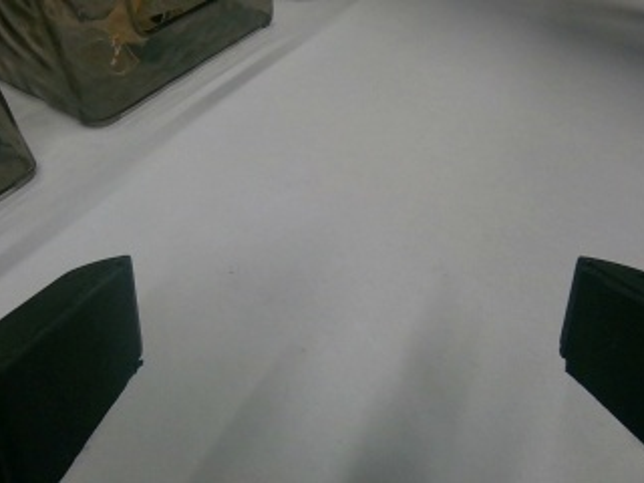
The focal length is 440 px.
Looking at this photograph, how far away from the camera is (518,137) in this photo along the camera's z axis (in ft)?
0.761

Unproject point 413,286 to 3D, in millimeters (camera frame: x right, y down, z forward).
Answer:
(34, 17, 164)

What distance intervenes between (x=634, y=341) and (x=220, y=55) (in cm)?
24.8

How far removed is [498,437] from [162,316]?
0.113 metres

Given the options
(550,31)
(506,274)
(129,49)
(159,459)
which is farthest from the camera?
(550,31)

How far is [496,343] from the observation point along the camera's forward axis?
0.152 meters

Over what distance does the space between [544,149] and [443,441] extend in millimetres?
164

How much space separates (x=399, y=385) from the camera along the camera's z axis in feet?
0.456

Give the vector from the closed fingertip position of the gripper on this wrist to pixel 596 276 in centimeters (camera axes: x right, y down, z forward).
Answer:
(4.3, -0.1, -3.4)

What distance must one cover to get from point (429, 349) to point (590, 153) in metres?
0.154

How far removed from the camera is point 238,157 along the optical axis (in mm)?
200

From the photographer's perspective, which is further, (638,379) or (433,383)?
(433,383)

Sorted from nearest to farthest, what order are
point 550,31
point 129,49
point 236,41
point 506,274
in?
point 506,274, point 129,49, point 236,41, point 550,31

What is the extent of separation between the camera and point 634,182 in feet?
0.714

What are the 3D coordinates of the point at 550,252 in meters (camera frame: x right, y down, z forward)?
(0.094, 0.005, 0.182)

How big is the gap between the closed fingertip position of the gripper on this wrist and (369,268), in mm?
55

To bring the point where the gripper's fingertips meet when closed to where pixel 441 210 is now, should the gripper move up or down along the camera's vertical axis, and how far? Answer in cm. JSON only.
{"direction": "up", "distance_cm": 2.1}

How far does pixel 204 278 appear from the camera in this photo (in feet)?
0.514

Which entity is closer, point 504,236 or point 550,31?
point 504,236

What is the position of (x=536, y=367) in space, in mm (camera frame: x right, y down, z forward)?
(72, 42, 148)

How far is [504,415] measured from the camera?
0.136 m

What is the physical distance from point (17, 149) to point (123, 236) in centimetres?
5.6

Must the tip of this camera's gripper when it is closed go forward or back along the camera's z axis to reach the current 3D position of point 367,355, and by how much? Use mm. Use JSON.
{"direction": "forward", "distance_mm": 31}

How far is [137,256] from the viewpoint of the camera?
6.30 inches

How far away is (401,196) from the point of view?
7.65 inches

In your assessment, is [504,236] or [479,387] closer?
[479,387]
